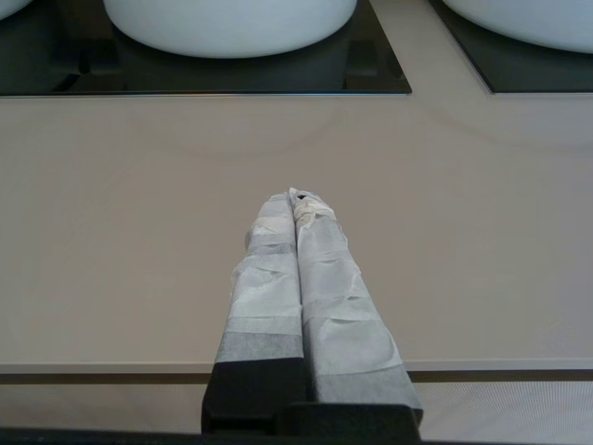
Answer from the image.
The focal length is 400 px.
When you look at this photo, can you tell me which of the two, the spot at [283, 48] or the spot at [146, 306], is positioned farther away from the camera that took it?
spot at [283, 48]
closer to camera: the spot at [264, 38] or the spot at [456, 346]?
spot at [456, 346]
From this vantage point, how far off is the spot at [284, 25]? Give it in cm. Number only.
39.4
